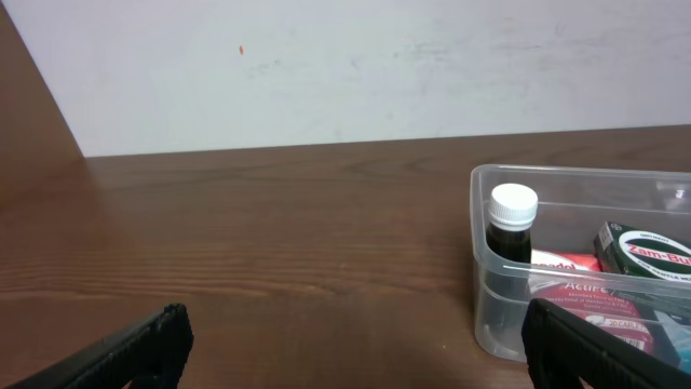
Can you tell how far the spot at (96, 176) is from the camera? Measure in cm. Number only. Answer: 59.4
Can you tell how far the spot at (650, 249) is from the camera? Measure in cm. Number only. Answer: 25.7
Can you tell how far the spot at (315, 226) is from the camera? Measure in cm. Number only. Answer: 41.8
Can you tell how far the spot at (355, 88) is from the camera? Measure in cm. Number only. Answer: 58.2
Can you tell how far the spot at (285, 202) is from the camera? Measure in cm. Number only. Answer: 47.0
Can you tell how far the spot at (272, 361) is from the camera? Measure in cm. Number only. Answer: 27.1
